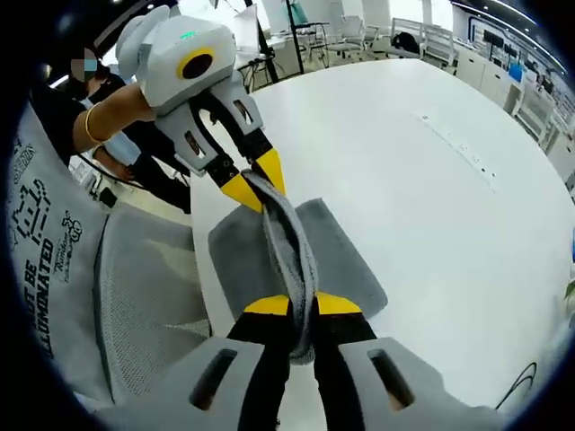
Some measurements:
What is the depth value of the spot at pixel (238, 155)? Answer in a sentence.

It's about 40.9 cm away.

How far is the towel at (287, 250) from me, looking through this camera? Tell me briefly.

13.3 cm from the camera.

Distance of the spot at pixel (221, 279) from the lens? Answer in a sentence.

The spot at pixel (221, 279) sits about 25.1 cm away.

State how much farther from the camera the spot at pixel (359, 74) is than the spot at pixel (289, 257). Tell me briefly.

42.4 cm, approximately.

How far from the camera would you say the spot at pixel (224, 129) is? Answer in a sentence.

It's about 49.8 cm away.

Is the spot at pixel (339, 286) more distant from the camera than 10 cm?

yes

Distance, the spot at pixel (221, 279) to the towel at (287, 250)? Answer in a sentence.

My estimate is 17.5 cm.

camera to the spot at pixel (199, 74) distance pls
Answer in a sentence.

The camera is 9.6 cm from the spot at pixel (199, 74).

